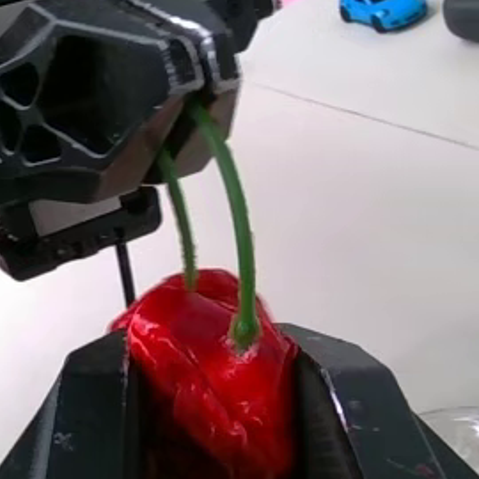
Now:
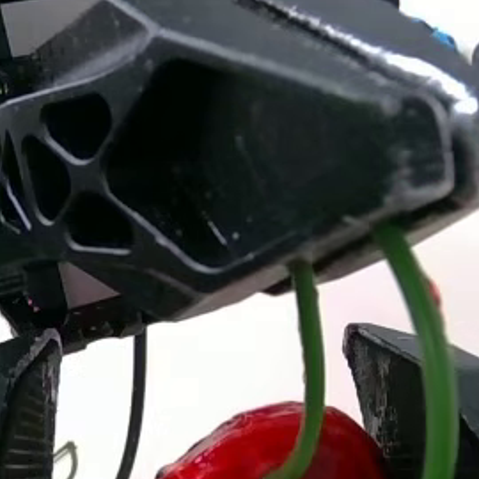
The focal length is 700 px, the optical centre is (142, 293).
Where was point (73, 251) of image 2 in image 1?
moved
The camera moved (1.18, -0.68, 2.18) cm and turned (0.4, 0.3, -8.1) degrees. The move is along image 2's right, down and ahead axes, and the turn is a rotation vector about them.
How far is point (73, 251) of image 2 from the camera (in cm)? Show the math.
In image 1: it moved, so can't triangulate
Depth by eye ≈ 7.7 cm
